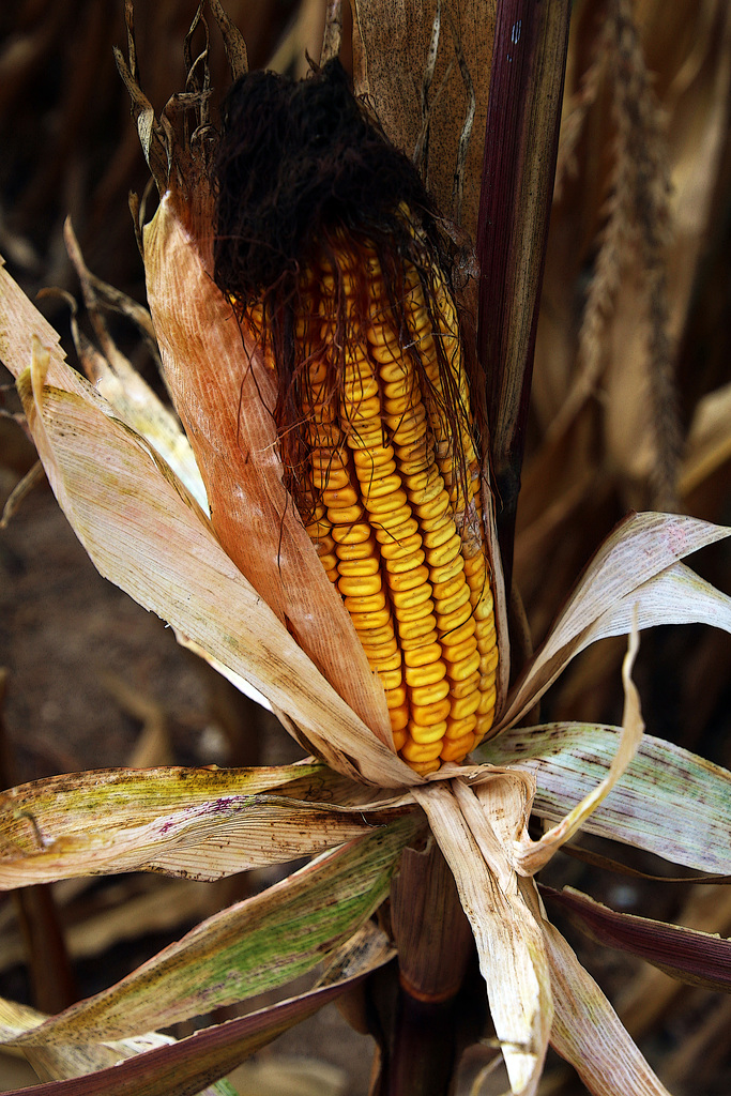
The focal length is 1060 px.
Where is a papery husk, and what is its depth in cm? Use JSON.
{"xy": [245, 458], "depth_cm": 29.7}
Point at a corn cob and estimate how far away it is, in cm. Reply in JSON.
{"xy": [369, 402], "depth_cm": 27.7}
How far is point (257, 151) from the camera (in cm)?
25.8
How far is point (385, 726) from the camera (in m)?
0.315
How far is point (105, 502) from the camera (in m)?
0.301
